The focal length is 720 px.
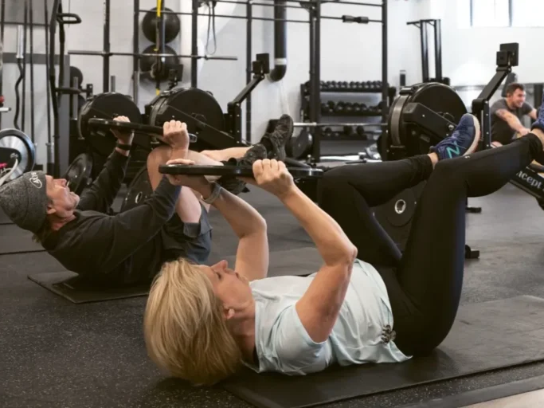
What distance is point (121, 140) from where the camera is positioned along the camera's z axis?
10.4 feet

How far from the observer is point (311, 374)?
190 cm

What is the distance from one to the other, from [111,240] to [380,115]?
7.66 meters

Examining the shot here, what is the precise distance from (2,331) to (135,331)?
1.53 ft

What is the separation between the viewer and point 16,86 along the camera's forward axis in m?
7.15

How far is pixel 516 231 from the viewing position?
486 centimetres

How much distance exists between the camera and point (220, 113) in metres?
5.35

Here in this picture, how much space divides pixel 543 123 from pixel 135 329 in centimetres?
153

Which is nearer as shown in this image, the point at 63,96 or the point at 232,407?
the point at 232,407

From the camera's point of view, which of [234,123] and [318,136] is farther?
[318,136]

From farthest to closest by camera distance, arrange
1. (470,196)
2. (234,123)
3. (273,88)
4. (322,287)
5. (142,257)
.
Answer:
(273,88) → (234,123) → (142,257) → (470,196) → (322,287)

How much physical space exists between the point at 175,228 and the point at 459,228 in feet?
4.66

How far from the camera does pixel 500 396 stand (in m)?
1.72

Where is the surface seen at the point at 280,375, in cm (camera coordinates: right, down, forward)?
(2, 45, 190)

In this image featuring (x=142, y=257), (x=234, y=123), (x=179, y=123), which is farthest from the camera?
(x=234, y=123)

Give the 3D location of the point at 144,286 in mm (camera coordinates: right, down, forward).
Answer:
(-551, 356, 3119)

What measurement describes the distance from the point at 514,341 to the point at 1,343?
5.31 ft

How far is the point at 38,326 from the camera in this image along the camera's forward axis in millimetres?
2543

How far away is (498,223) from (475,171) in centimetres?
355

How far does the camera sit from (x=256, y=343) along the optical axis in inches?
70.4

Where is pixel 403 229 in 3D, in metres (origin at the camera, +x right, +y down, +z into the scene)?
(0.68, 0.13, 3.70)

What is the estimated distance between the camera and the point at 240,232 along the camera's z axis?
7.02 feet

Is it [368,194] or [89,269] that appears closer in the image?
[368,194]
